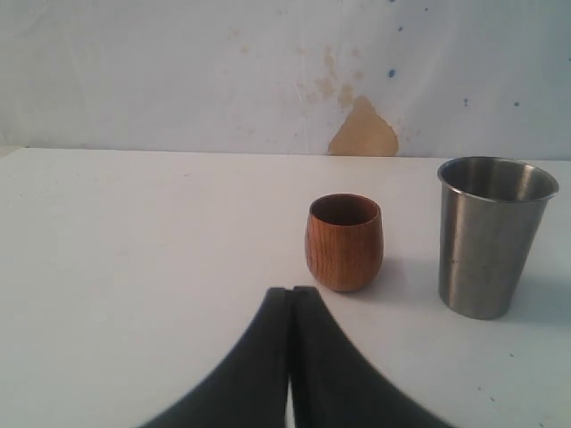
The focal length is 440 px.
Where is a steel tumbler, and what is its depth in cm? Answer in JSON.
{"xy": [490, 236], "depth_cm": 34.5}
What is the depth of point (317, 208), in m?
0.439
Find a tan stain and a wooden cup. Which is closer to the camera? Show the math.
Tan stain: at (364, 132), depth ≈ 68.2 cm
Wooden cup: at (345, 242), depth ≈ 39.5 cm
Compare the depths: 39.5 < 68.2
Answer: wooden cup
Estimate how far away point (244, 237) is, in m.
0.510
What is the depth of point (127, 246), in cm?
49.7
